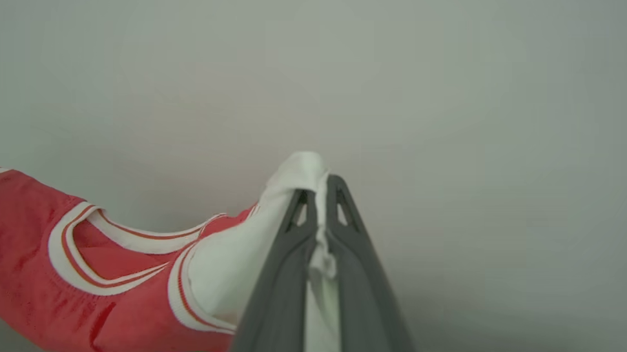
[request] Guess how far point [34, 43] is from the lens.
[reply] 32.1cm
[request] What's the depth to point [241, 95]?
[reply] 31.3cm
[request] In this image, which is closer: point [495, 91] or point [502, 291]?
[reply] point [495, 91]
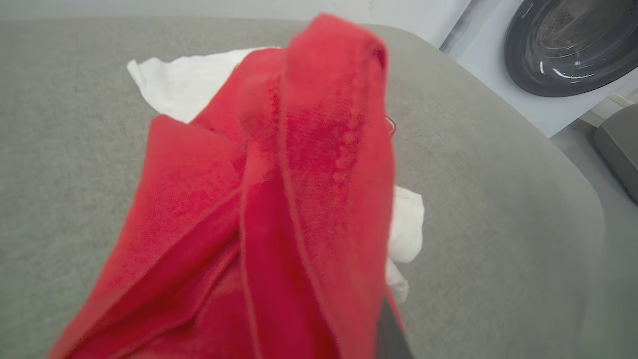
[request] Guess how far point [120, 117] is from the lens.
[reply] 15.9cm
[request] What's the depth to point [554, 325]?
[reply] 18.1cm
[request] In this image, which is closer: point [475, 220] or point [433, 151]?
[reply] point [475, 220]
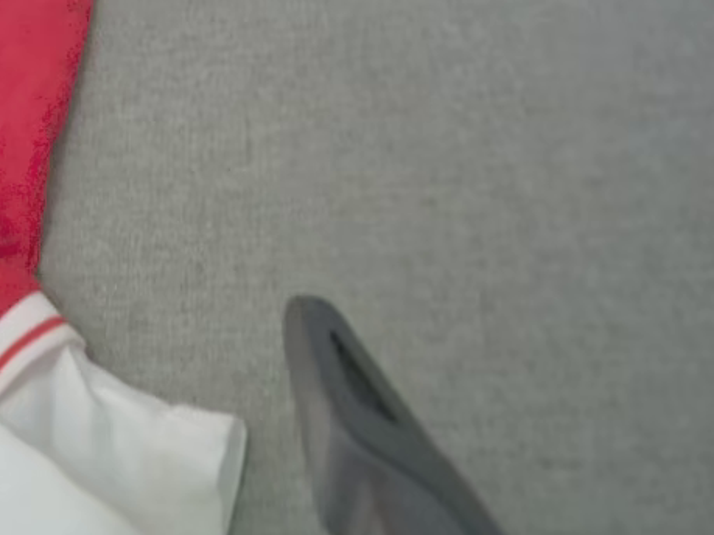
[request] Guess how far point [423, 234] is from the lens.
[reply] 20.9cm
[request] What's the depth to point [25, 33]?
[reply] 25.7cm
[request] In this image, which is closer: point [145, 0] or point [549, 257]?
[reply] point [549, 257]
